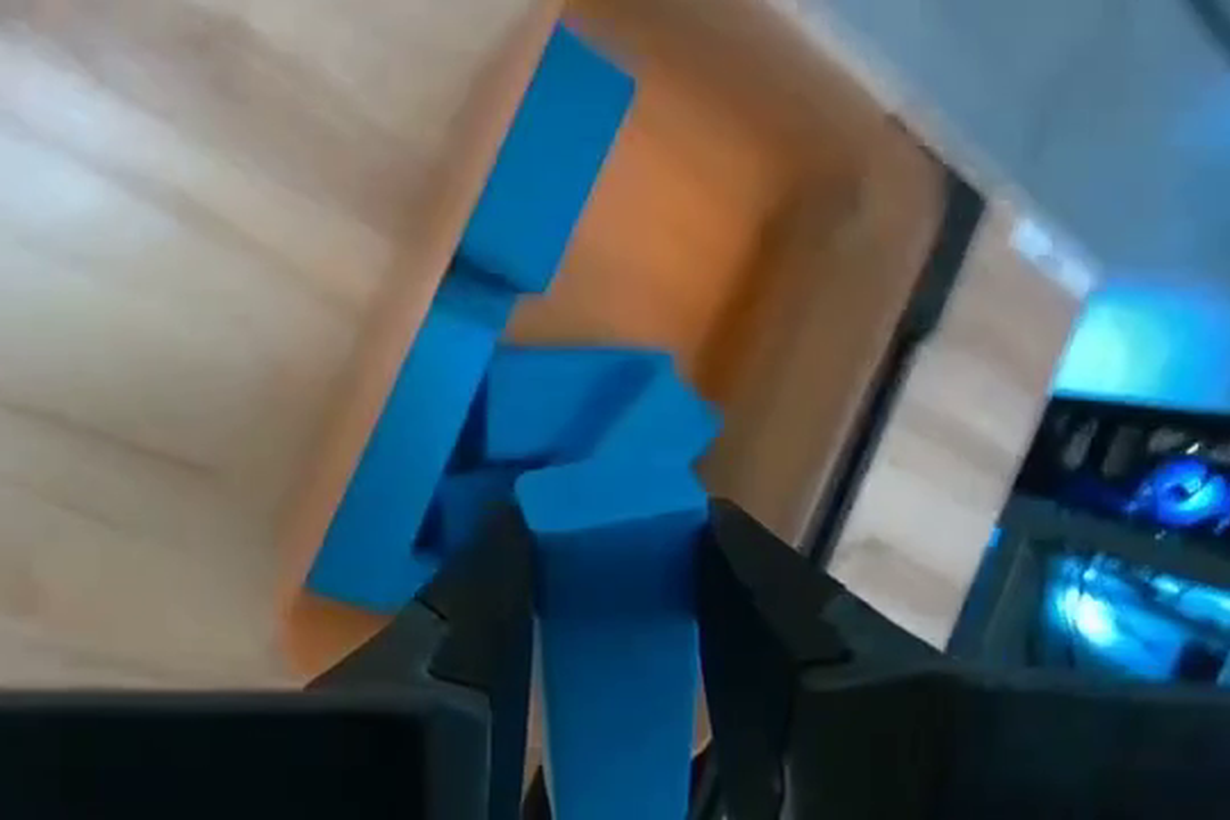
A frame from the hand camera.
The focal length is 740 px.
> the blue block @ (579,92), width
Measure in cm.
2.4 cm
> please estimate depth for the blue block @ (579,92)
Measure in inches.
7.2 in
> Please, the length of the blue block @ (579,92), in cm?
6.1 cm
